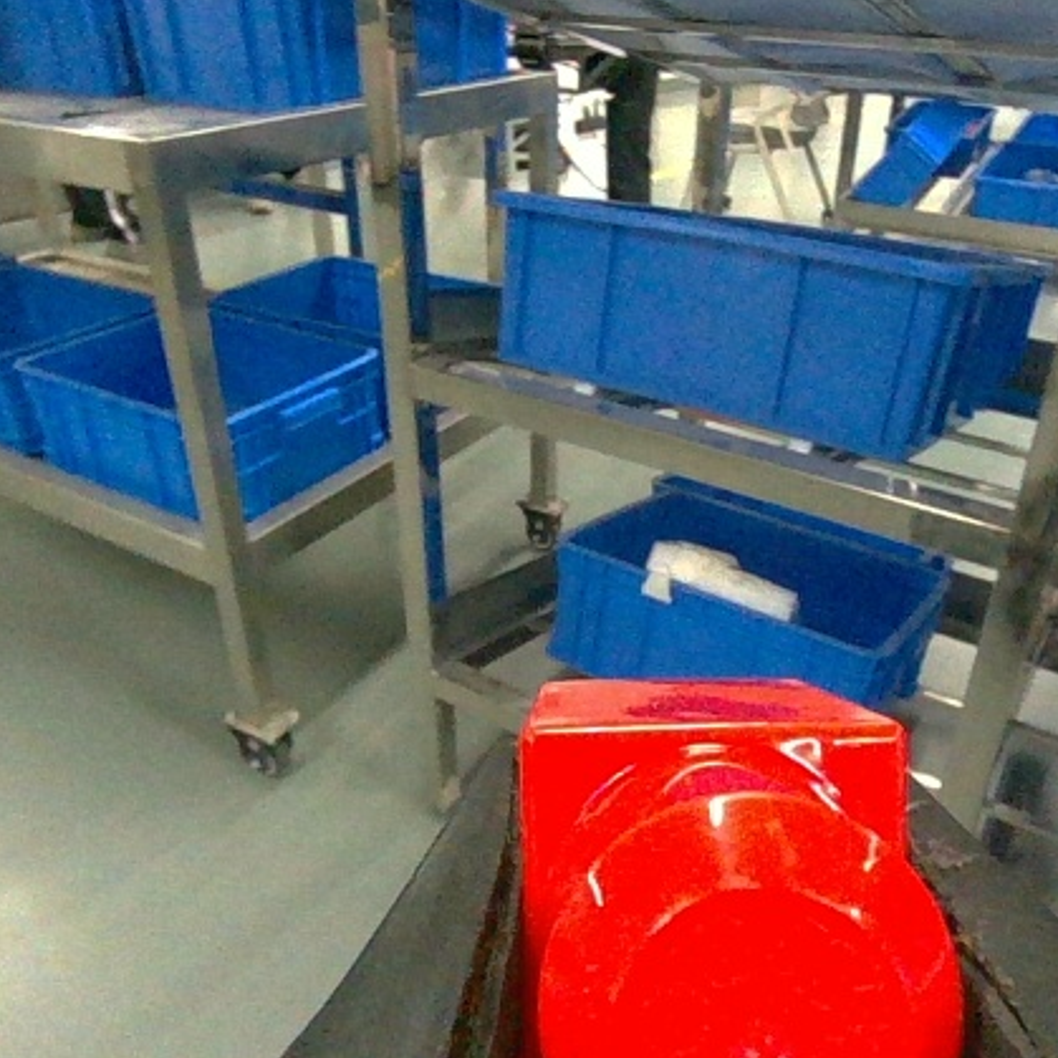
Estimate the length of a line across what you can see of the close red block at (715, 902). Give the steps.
Actual size ≈ 3.1 cm
Endpoints: (518, 902), (935, 902)
Size in the image = 935 - 518 = 417 px
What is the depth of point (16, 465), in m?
1.509
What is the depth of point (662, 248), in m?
0.942
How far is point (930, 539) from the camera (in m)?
0.833
